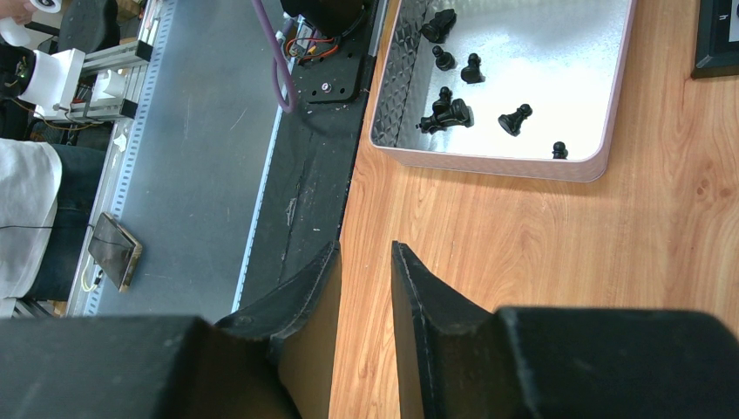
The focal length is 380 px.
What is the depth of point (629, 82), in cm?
26.0
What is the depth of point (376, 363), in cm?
32.7
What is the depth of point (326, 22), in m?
0.381
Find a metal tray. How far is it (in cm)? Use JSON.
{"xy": [550, 44], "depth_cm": 29.3}
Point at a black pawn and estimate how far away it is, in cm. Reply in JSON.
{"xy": [511, 121], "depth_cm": 28.7}
